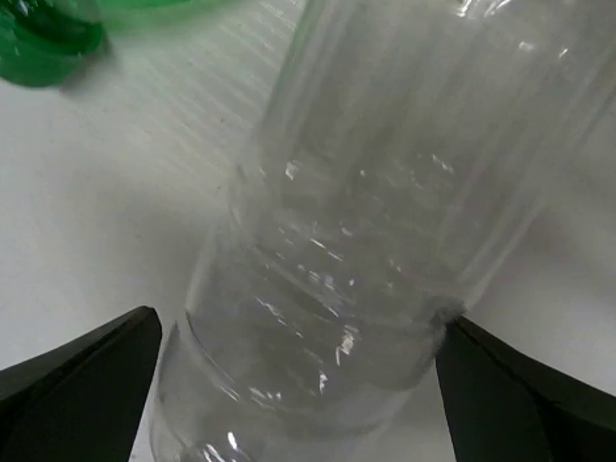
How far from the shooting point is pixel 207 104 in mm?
153

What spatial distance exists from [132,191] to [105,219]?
0.049 ft

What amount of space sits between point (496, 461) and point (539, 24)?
0.10 metres

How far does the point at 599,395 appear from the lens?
3.30 inches

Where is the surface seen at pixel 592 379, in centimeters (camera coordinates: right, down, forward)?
(9.3, 4.9, 16.3)

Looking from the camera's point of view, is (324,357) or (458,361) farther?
(324,357)

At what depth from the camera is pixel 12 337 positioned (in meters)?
0.20

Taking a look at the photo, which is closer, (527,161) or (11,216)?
(527,161)

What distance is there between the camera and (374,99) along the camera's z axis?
139 mm

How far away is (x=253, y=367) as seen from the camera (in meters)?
0.17

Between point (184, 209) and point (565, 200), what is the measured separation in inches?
4.50

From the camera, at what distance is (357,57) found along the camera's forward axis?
0.449 ft

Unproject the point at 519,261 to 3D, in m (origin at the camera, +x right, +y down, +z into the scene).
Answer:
(0.063, 0.009, 0.153)

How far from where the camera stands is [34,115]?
0.16m

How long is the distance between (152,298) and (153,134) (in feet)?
0.19

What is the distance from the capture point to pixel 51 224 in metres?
0.18

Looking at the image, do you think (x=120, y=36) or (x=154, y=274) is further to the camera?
(x=154, y=274)
